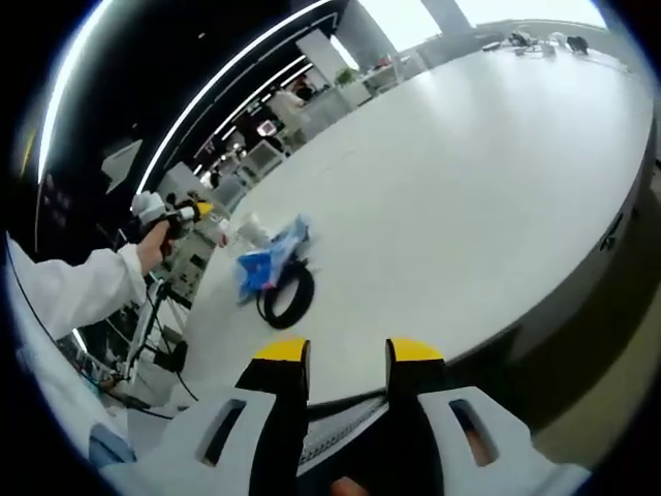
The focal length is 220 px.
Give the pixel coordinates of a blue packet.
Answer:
(269, 260)

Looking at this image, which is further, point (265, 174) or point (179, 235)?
point (265, 174)

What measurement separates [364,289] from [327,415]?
14.8cm

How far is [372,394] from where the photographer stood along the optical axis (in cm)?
16.0

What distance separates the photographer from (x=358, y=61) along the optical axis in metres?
4.102

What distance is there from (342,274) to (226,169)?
349.3 cm

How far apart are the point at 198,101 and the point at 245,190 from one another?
3.125 meters

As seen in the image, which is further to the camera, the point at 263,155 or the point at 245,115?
the point at 245,115

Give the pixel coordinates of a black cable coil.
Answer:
(286,301)

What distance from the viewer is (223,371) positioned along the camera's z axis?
0.972ft

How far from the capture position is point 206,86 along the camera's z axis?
2829 millimetres

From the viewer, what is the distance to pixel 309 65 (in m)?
4.430

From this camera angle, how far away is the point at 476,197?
22.4 cm

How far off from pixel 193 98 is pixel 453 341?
502.5 cm

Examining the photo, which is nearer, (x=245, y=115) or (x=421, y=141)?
(x=421, y=141)

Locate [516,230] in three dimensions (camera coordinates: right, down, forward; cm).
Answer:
(17.4, -1.1, 16.7)

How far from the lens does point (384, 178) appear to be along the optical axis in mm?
378

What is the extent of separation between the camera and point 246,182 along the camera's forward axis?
306.0 cm

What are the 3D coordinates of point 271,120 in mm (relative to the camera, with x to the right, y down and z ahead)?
(-1156, -1972, 3028)
